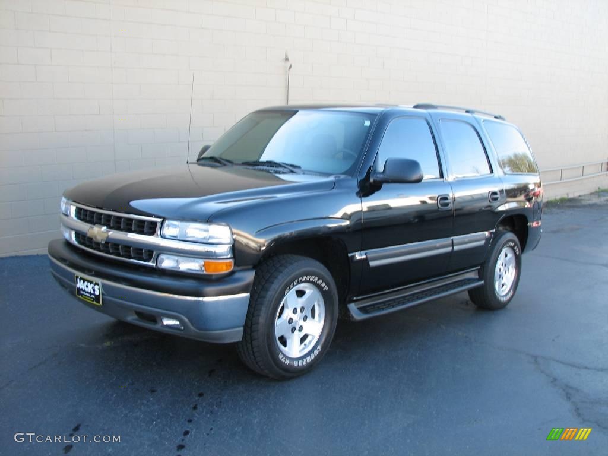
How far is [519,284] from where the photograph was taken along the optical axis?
25.5 feet

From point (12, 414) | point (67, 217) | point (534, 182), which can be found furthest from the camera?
point (534, 182)

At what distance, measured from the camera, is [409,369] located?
4895mm

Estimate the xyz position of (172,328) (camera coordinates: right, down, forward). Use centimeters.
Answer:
(-81, 62, 404)

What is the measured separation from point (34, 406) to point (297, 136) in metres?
2.82

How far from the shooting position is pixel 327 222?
4.55 meters

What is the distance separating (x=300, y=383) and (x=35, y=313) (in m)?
2.76

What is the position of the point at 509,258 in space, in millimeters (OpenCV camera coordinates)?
(2069, 308, 6641)

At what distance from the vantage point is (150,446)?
3.62 m

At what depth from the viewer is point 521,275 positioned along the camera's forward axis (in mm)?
8219

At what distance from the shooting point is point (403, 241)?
519cm

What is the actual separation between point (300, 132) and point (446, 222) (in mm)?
1451

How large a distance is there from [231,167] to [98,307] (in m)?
1.61

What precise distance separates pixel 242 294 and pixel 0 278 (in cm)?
408

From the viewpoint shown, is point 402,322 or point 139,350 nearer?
point 139,350

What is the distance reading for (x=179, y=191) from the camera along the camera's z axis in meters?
4.32

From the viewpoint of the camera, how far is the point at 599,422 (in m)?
4.14

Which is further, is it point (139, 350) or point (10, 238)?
point (10, 238)

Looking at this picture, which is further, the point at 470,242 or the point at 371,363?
the point at 470,242

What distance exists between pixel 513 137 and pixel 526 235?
40.8 inches

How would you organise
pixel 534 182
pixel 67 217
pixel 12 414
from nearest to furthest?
pixel 12 414 < pixel 67 217 < pixel 534 182

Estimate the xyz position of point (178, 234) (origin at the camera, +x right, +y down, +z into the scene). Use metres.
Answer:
(-0.76, 0.04, 3.98)

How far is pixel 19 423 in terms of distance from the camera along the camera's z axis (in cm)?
382
